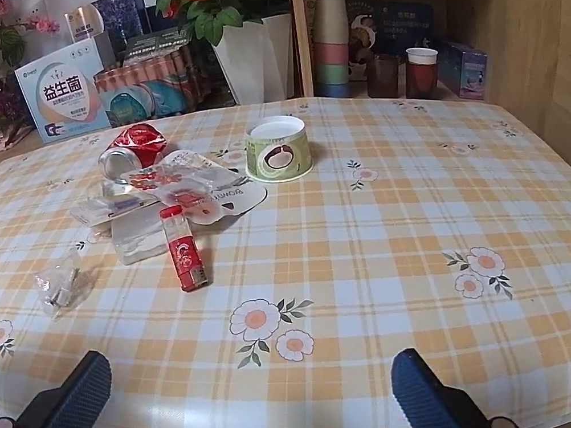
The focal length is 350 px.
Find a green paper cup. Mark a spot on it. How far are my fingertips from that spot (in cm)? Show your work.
Where the fingertips would meet: at (255, 354), depth ≈ 12.9 cm
Green paper cup: at (278, 155), depth ≈ 38.3 cm
Forward = object depth − fingertip depth = 38.3 − 12.9 = 25.4 cm
Right of the fingertips ≈ 2.8 cm
Down from the fingertips ≈ -15.1 cm
Total distance = √(forward² + right² + down²) = √(25.4² + 2.8² + (-15.1)²) = 29.7 cm
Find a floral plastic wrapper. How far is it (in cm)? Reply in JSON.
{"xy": [63, 286], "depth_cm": 30.9}
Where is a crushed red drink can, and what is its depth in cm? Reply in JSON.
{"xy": [139, 147], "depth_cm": 44.9}
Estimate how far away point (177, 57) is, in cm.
60.3
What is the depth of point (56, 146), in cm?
67.4
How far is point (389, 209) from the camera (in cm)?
33.9
